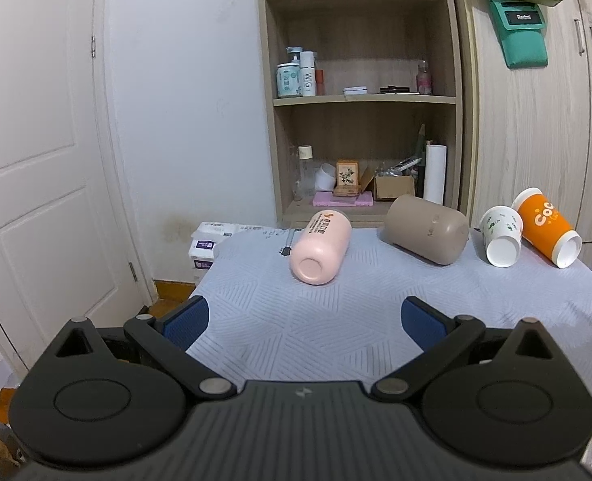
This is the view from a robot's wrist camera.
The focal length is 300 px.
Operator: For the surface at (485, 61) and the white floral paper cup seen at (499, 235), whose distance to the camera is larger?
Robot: the surface at (485, 61)
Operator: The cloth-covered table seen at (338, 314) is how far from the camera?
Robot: 315 millimeters
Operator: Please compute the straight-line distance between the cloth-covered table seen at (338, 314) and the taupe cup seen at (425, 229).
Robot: 166 millimeters
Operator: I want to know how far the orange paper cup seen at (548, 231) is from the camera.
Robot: 343 millimeters
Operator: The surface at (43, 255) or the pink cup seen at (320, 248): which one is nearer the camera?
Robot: the pink cup seen at (320, 248)
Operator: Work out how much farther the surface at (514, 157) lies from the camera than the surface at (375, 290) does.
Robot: 229 millimeters
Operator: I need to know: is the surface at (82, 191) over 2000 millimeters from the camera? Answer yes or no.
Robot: no
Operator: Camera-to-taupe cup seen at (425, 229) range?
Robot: 372 millimeters
